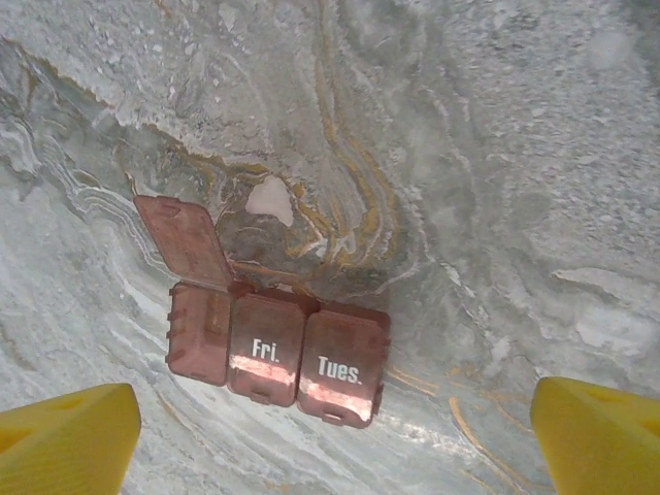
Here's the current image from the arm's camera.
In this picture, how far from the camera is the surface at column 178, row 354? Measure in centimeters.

About 16.2 cm.

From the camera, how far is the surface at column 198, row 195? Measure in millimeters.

About 173 mm.

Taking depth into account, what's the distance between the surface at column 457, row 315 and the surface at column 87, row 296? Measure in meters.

About 0.173 m.

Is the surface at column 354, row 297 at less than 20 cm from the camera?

Yes.

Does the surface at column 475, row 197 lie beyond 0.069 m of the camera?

Yes.

